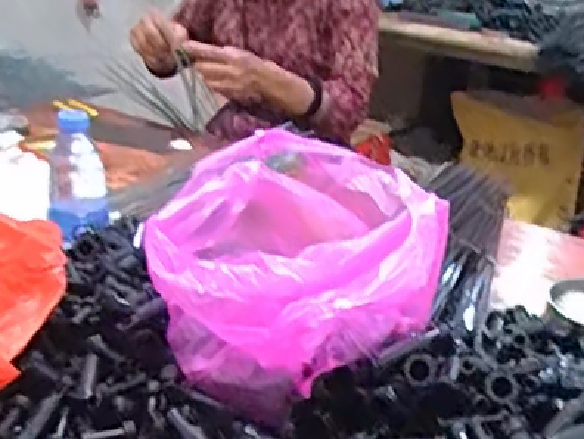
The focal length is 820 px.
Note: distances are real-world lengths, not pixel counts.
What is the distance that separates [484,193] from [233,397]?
66.0 cm

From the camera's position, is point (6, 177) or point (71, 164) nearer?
point (71, 164)

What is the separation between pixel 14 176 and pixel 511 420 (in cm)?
87.9

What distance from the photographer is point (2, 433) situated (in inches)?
23.30

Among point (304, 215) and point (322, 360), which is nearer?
point (322, 360)

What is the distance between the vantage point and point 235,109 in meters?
1.753

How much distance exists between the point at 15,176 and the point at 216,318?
715 mm

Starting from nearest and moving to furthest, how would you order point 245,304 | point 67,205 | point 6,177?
point 245,304 < point 67,205 < point 6,177

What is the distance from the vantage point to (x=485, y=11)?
2442 millimetres

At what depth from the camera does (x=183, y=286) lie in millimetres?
605

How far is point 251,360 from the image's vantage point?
59.5 centimetres

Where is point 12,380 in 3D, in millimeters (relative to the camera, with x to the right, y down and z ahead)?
(-207, 120, 615)

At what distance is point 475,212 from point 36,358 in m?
0.647

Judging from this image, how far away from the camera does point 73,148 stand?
0.893 meters

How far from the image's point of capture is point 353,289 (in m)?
0.589

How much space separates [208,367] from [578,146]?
217.7 cm

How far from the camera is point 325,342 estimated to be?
1.993 ft

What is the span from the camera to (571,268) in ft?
3.216

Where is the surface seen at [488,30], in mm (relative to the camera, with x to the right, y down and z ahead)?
(581, -559, 2413)

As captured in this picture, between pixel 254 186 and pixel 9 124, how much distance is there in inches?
30.34

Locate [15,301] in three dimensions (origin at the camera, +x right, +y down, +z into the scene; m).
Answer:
(-0.230, 0.069, 0.694)

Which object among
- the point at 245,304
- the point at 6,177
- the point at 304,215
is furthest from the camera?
the point at 6,177

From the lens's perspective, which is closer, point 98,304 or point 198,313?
point 198,313
